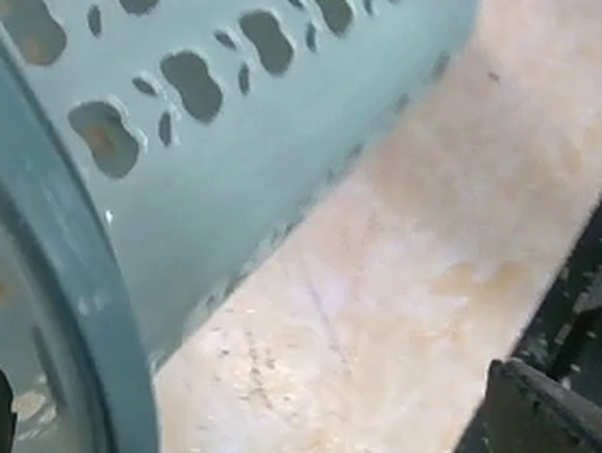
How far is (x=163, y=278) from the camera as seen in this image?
6.14 inches

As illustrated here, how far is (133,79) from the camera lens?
0.511 feet

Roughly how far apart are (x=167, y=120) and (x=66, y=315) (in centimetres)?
5.5

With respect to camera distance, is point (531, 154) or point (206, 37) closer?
point (206, 37)

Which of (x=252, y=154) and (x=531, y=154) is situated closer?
(x=252, y=154)

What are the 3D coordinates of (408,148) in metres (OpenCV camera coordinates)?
(0.049, -0.036, 0.400)

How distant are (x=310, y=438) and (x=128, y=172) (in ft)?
0.730

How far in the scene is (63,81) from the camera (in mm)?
147

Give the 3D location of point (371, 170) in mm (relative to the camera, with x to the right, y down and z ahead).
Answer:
(31, -25, 388)

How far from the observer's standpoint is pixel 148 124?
156 mm

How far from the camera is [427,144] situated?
40.5 centimetres

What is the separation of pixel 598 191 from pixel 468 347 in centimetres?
12.0

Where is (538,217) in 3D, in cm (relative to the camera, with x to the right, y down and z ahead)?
(11.6, -0.4, 42.7)

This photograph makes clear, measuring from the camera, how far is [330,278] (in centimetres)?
36.8

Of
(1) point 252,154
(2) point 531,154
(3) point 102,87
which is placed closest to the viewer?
(3) point 102,87

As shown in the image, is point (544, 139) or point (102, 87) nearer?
point (102, 87)

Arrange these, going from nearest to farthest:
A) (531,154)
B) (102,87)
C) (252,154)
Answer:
(102,87)
(252,154)
(531,154)

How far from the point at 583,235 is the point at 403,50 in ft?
0.869

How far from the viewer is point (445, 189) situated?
405 millimetres

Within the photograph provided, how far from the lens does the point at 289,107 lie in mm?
180

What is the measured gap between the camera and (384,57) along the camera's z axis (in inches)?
7.97

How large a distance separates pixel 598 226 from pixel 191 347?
0.759 ft

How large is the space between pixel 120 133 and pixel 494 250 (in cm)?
28.9
